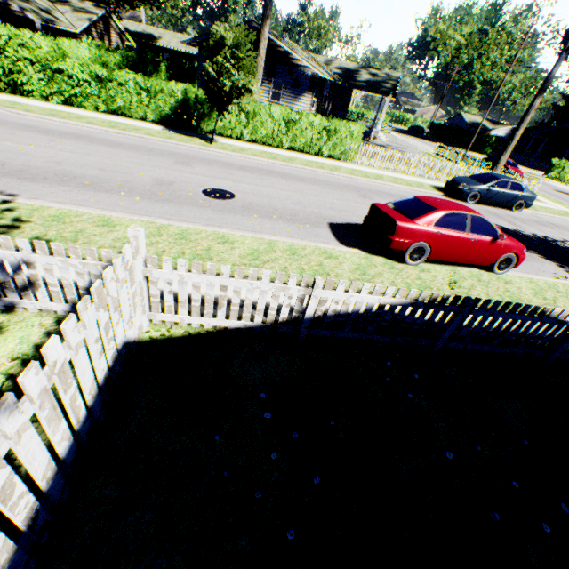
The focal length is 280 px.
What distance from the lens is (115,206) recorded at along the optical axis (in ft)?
24.7

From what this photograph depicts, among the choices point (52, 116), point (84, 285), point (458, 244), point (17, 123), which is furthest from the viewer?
point (52, 116)

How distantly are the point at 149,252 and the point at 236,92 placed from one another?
36.4 feet

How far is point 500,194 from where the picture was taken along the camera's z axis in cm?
1584

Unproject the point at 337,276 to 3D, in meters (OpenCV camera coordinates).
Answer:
(1.24, -0.20, 6.65)

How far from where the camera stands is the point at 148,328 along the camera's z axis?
14.6 feet

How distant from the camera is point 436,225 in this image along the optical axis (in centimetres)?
743

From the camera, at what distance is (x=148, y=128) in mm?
15266

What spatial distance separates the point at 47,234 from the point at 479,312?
8238 mm

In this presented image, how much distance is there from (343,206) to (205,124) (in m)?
11.1

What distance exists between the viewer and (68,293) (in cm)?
404

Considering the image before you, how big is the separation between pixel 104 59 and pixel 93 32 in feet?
30.2

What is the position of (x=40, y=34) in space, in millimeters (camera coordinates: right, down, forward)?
(-13792, -14144, 16078)

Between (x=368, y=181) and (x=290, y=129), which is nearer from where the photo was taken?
(x=368, y=181)

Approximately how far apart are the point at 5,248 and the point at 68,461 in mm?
2788

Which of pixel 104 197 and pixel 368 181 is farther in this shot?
pixel 368 181

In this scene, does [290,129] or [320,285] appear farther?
[290,129]

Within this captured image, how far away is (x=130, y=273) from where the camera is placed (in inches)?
135

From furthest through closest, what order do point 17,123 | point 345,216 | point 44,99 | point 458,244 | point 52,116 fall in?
point 44,99
point 52,116
point 17,123
point 345,216
point 458,244

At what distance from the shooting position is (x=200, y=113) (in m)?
16.5

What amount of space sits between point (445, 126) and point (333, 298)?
69.9 meters

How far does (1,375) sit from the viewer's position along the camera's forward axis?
3.43 metres

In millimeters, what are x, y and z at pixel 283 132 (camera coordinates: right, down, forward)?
(-81, -9278, 17312)
